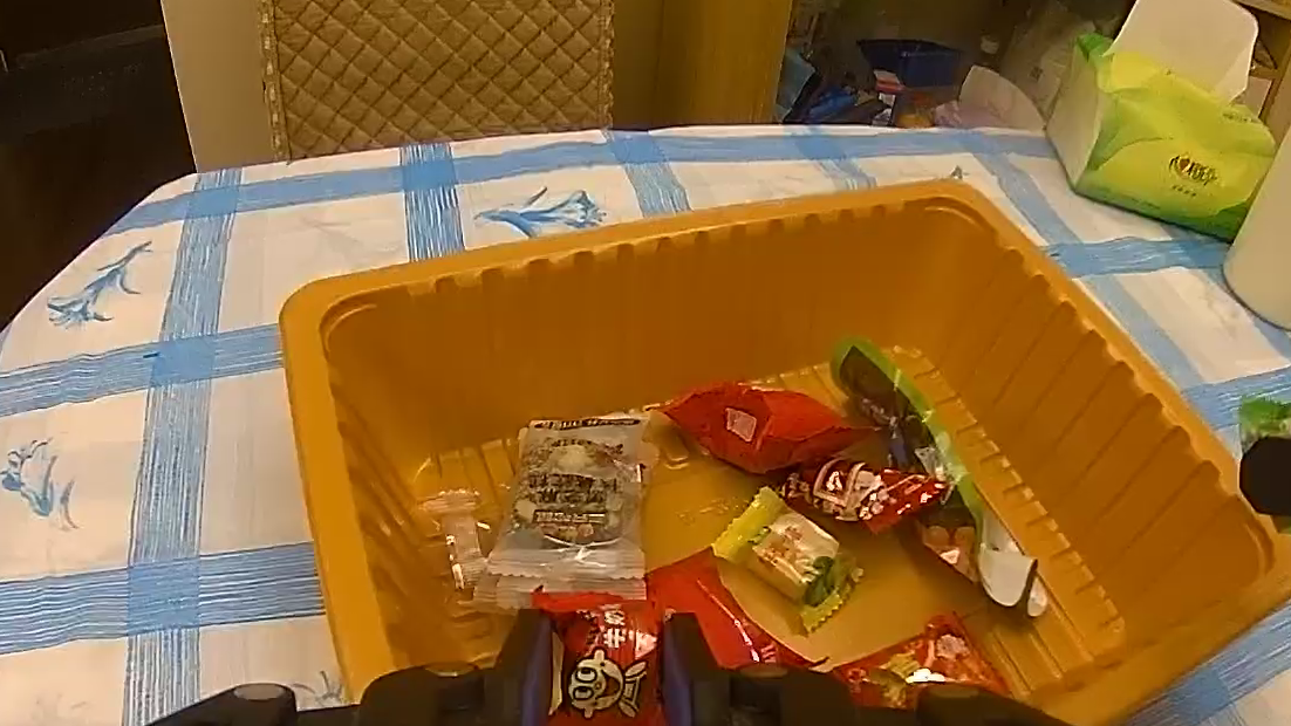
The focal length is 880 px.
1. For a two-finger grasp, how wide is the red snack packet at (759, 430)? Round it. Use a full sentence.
The breadth of the red snack packet at (759, 430) is about 3 cm.
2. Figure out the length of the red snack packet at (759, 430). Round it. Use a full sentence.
At full length, the red snack packet at (759, 430) measures close to 6 cm.
